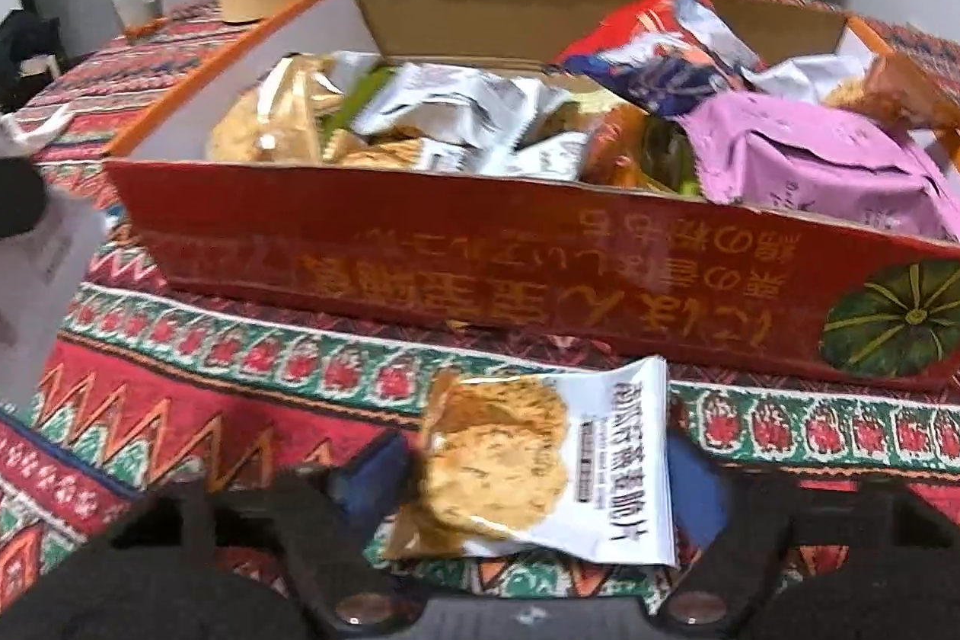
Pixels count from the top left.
To bring the cracker packet at (559, 462) to the cloth at (132, 399), is the motion to the right or to the left in the image?
[A] right [B] left
Answer:
[B]
If the red cardboard box at (682, 279) is your reference, is the cracker packet at (559, 462) up or down in this image?
[A] up [B] down
Answer:
[B]
Which direction, right or left, gets the pink packet at (770, 152) over to the cracker packet at (559, 462)?
[A] left [B] right
Answer:
[A]
Compared with the red cardboard box at (682, 279), is the cloth at (132, 399) on the right or the left in the picture?
[A] left [B] right
Answer:
[A]
is a 10 centimeters opening between the fingers too small for the cracker packet at (559, 462)?
[A] No [B] Yes
Answer:
[A]
